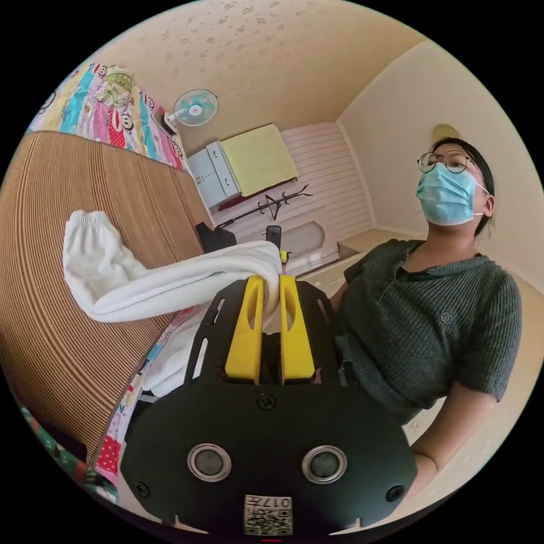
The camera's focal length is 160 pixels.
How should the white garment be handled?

Grip the soft fabric gently and lift it slowly so it doesn't snag or stretch.

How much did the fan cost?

I can't tell the fan's price from a photo.

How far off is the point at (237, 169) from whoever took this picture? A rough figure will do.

about 2.1 meters

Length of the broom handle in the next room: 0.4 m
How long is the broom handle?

The broom handle is 0.4 m long, according to the given note.

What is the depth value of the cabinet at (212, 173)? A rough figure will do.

about 2.0 meters

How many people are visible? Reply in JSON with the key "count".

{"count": 1}

